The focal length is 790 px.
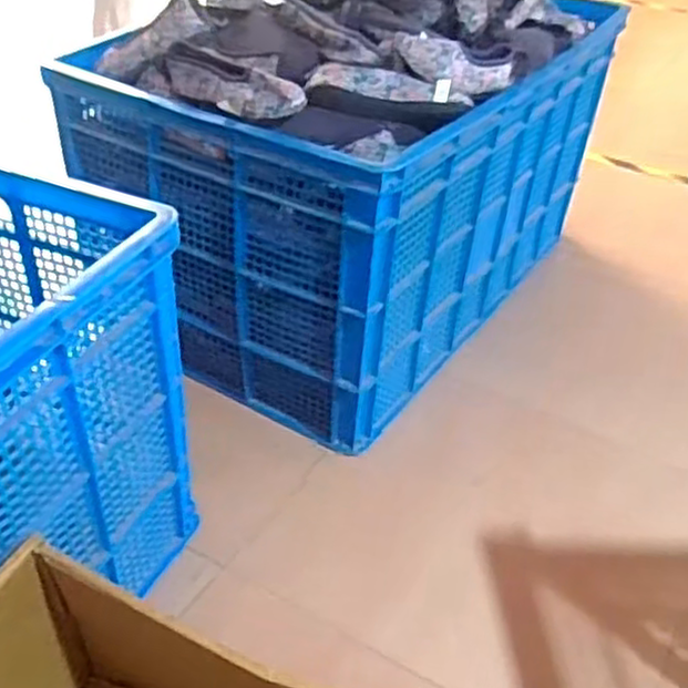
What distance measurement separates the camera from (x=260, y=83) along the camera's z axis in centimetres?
113.1

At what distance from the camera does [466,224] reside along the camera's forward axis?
139.4cm

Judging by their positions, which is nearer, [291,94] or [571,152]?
[291,94]

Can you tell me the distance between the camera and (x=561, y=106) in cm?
160.6

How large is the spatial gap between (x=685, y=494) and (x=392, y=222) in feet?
2.233

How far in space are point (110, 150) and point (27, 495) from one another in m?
0.723

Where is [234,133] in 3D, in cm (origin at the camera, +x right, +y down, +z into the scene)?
(-15.9, -30.2, 116.1)

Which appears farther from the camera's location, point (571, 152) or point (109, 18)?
point (109, 18)

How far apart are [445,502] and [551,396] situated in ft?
1.046

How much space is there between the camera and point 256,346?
1.345 m

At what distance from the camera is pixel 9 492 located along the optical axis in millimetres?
776

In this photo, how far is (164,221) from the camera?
0.888 meters

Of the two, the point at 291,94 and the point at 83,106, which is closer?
the point at 291,94

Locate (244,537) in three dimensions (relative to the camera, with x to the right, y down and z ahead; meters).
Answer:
(-0.154, 0.299, 1.202)

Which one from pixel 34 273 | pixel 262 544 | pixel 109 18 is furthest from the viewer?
pixel 109 18

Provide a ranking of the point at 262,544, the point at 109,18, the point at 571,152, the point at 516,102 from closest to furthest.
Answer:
the point at 262,544
the point at 516,102
the point at 571,152
the point at 109,18

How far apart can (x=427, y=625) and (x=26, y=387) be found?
0.650 metres

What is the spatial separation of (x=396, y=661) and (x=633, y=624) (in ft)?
1.111

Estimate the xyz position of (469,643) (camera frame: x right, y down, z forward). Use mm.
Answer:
(173, 414, 1079)

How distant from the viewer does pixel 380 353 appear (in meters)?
1.266

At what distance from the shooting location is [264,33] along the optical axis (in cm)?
131.4

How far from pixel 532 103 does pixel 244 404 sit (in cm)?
71.9

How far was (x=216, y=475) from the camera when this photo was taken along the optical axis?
127.4 centimetres
